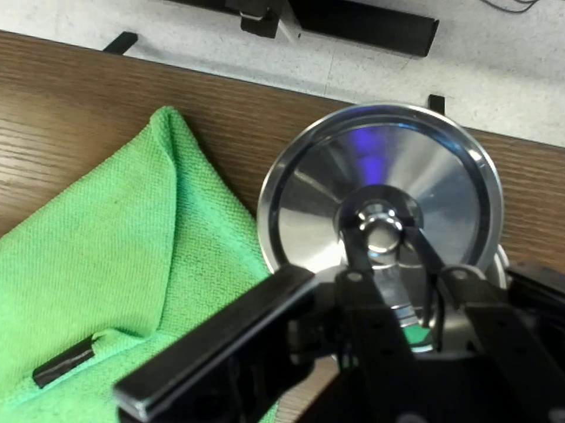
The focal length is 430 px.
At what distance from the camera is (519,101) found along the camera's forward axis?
0.87 meters

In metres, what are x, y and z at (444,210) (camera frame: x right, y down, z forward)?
(0.068, -0.001, 0.177)

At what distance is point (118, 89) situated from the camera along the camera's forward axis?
0.872 feet

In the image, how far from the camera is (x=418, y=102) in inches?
35.79

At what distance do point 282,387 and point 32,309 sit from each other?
0.23 m

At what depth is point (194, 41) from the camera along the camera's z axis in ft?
3.20

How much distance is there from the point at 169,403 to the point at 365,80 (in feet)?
3.01

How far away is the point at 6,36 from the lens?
0.900 feet

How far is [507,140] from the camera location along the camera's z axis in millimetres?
230

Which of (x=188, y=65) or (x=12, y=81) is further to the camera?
(x=188, y=65)

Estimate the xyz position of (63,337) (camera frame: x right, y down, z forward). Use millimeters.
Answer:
(-138, 80, 284)

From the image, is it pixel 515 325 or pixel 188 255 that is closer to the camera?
pixel 515 325

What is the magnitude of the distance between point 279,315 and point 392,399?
0.04 m

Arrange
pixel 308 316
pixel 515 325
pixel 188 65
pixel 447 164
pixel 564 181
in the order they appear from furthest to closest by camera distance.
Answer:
pixel 188 65, pixel 564 181, pixel 447 164, pixel 308 316, pixel 515 325

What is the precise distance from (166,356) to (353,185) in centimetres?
10.9

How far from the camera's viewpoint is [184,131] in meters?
0.24

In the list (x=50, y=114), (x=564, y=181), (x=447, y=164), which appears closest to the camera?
(x=447, y=164)

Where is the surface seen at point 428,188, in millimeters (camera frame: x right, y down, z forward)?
(61, -9, 176)

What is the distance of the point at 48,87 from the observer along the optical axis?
27.4 cm

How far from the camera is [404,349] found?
87 millimetres

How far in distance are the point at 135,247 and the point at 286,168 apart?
0.13 m

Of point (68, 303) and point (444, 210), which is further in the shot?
point (68, 303)

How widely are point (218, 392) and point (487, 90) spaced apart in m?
0.94
